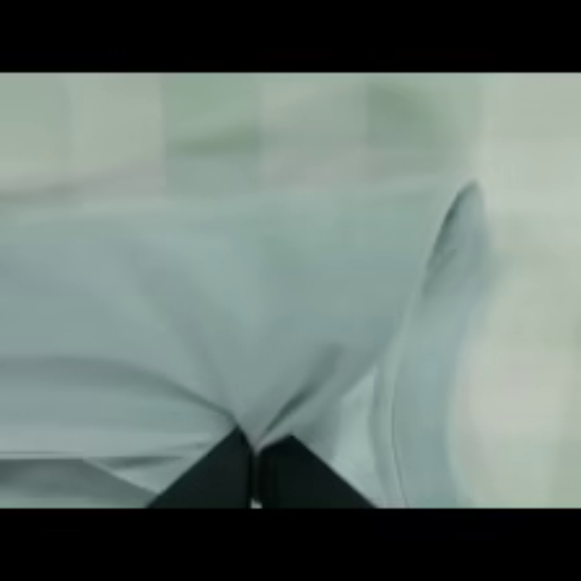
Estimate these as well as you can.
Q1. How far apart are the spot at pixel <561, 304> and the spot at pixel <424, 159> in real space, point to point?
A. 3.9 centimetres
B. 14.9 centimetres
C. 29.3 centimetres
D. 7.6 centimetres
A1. D.

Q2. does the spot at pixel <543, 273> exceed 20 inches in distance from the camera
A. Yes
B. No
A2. B.

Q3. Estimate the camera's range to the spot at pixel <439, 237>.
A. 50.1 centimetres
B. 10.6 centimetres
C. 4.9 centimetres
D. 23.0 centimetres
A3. D.

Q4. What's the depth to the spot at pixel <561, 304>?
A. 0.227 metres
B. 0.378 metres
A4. A.

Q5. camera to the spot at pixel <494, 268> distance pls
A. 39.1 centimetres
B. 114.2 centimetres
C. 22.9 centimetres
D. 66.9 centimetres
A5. C.

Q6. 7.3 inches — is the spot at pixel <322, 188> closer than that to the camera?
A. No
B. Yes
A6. A.

